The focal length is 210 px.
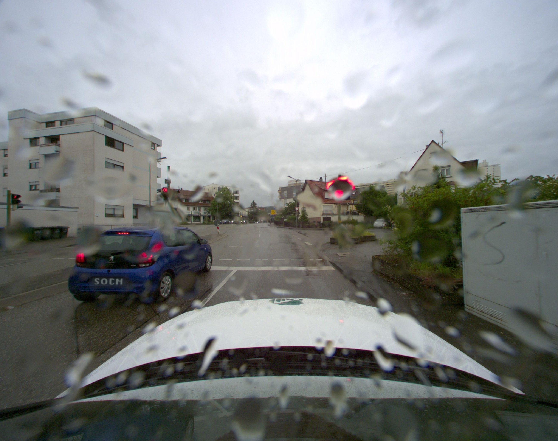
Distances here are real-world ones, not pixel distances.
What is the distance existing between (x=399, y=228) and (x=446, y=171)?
26.7 metres

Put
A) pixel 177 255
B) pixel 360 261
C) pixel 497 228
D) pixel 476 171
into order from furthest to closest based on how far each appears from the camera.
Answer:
1. pixel 476 171
2. pixel 360 261
3. pixel 177 255
4. pixel 497 228

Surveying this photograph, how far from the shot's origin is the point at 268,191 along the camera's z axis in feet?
219

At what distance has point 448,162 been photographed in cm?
2497

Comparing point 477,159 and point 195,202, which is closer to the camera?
point 477,159

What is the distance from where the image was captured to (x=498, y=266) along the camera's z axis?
2.59 metres

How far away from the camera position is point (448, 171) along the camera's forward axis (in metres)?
25.3

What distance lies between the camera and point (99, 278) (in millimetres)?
3723

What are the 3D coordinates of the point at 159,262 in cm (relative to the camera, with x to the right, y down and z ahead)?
(-229, 79, 386)

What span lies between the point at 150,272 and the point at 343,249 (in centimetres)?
779

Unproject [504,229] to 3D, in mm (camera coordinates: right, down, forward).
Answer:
(2661, 124, 2503)

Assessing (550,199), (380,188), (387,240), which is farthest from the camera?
(380,188)

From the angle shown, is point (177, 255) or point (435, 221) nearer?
point (435, 221)

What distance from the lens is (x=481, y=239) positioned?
9.17 feet

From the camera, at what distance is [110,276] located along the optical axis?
12.2 ft

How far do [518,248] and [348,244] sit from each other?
29.3 ft

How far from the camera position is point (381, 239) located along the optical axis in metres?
5.67

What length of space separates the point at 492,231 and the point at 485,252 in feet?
0.96

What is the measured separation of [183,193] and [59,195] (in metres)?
55.4

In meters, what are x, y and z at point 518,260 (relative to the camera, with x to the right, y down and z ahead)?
(2.67, 0.46, 2.36)

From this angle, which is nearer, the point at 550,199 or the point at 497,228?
the point at 550,199

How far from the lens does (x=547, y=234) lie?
6.92 feet

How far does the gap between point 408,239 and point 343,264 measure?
2277 millimetres
